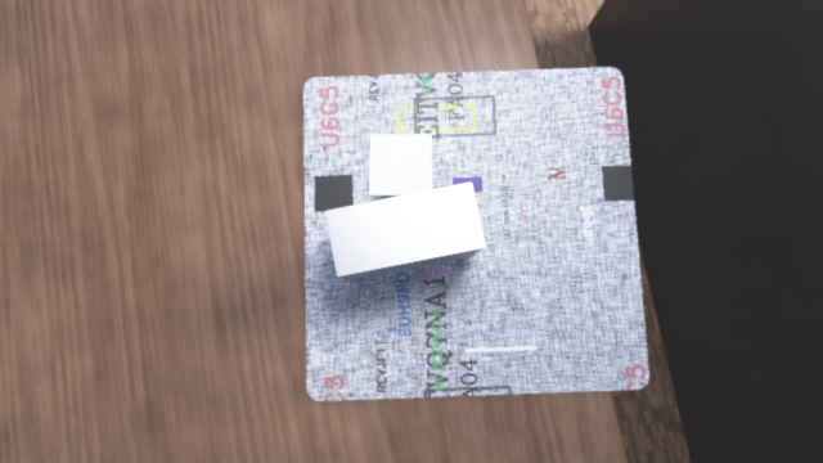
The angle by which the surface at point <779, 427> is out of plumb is 0 degrees.
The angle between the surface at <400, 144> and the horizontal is 0 degrees.
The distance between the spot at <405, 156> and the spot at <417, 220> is 12.9 centimetres.
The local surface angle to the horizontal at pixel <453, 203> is 0 degrees.
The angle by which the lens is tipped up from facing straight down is 7 degrees.
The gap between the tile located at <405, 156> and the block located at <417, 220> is 1.4 centimetres.
